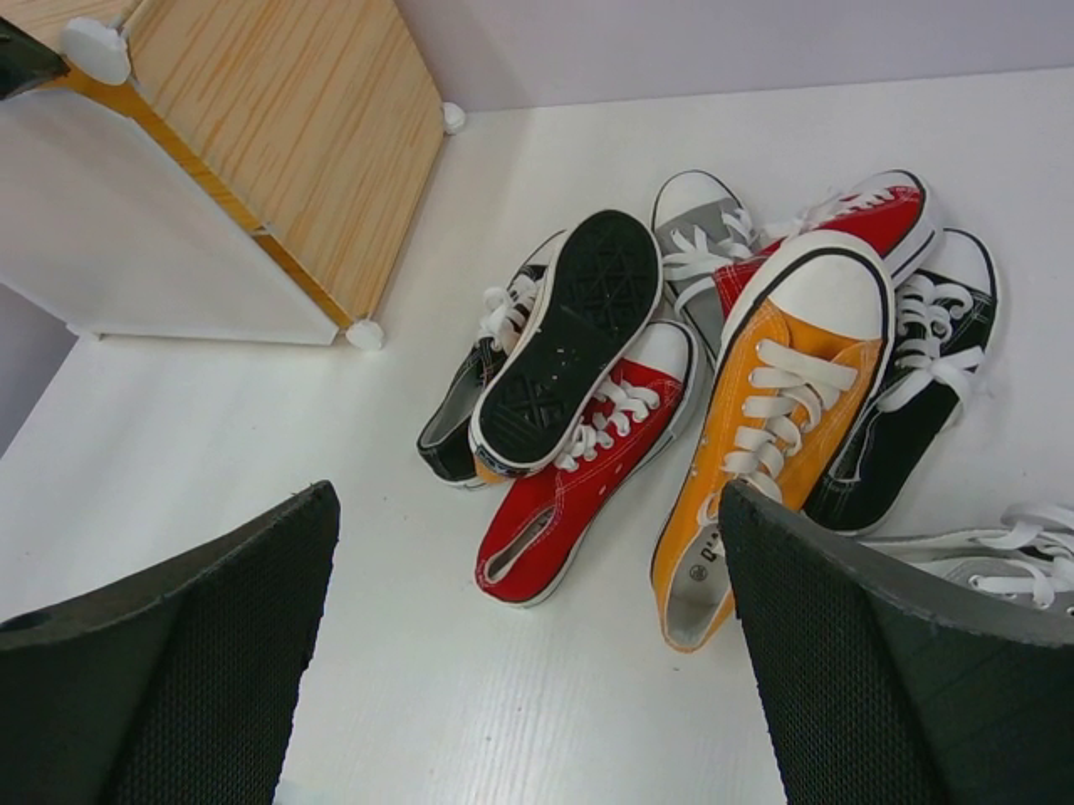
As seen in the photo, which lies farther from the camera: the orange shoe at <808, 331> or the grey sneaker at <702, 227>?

The more distant is the grey sneaker.

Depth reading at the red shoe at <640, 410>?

Close to 467 millimetres.

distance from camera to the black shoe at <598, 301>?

491 millimetres from the camera.

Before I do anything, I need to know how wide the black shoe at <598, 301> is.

Approximately 65 millimetres.

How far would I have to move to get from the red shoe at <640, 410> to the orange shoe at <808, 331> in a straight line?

Close to 148 millimetres.

